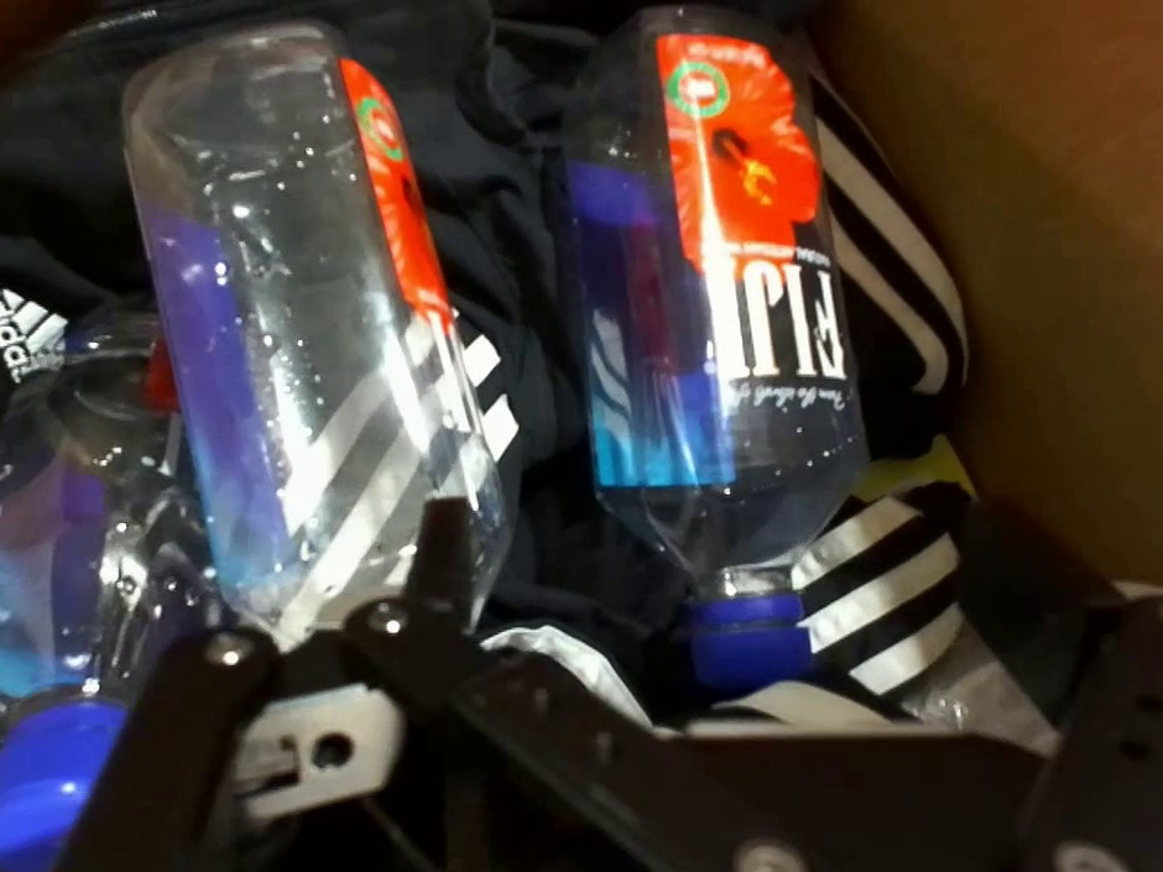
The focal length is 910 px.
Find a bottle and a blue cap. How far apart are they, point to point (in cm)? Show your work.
Bottle: pixel (720, 360), depth ~ 22.0 cm
Blue cap: pixel (747, 635), depth ~ 23.2 cm
Difference across the image ~ 7.0 cm
Depth difference = 23.2 - 22.0 = 1.2 cm
Distance = sqrt(difference across the image**2 + depth difference**2) = sqrt(7.0**2 + 1.2**2) = 7.1 cm
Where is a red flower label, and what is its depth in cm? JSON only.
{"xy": [747, 183], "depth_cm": 23.1}
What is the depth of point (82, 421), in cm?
23.8
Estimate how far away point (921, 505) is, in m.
0.277
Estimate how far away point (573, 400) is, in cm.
27.5
